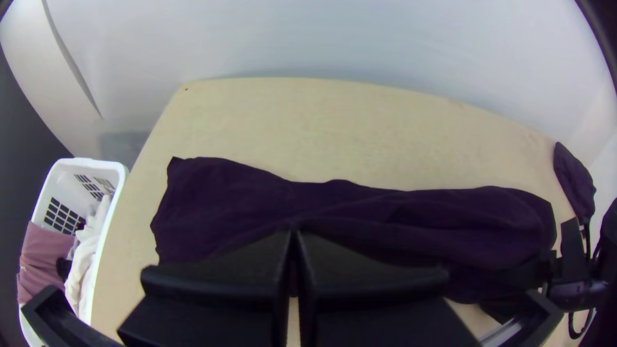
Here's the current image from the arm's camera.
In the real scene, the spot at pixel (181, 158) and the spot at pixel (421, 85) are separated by 482 mm, point to point.
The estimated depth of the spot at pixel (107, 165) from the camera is 318 mm.
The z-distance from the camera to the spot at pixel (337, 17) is 300 mm.
